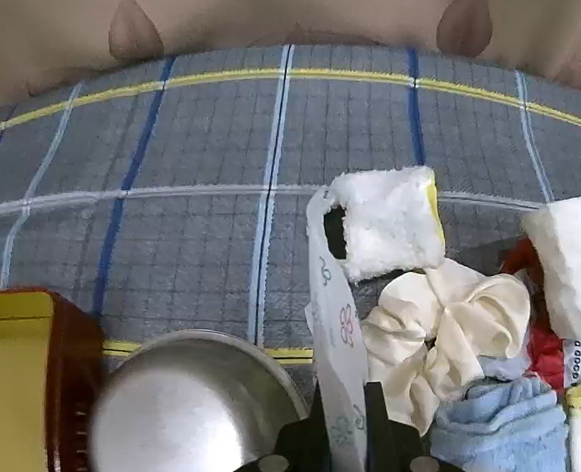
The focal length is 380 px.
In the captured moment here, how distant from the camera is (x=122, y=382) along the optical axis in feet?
0.499

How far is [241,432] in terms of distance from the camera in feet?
0.459

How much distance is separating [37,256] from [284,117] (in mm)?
212

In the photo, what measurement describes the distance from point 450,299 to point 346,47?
23.0 cm

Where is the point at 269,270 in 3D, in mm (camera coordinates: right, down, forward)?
(-12, 20, 218)

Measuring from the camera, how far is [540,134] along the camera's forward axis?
26.6cm

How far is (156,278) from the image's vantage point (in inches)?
8.69

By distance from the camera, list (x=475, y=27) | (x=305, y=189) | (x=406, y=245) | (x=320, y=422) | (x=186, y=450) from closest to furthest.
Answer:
(x=320, y=422) < (x=186, y=450) < (x=406, y=245) < (x=305, y=189) < (x=475, y=27)

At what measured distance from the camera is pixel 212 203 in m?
0.243

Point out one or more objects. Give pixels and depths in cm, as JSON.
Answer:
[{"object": "red cloth", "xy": [543, 352], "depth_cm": 16.5}, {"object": "steel bowl", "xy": [182, 419], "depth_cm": 14.2}, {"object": "cream scrunchie", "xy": [446, 333], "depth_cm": 16.7}, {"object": "blue towel", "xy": [507, 428], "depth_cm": 13.2}]

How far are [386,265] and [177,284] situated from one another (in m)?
0.122

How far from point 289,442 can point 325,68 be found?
0.922 feet

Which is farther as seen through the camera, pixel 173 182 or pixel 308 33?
pixel 308 33

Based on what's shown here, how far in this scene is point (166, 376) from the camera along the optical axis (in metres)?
0.152

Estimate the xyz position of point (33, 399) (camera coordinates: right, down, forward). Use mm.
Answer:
(-154, 85, 165)

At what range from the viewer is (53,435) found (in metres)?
0.134

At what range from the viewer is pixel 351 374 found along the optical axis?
0.096 meters

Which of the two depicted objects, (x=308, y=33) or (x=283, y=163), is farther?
(x=308, y=33)
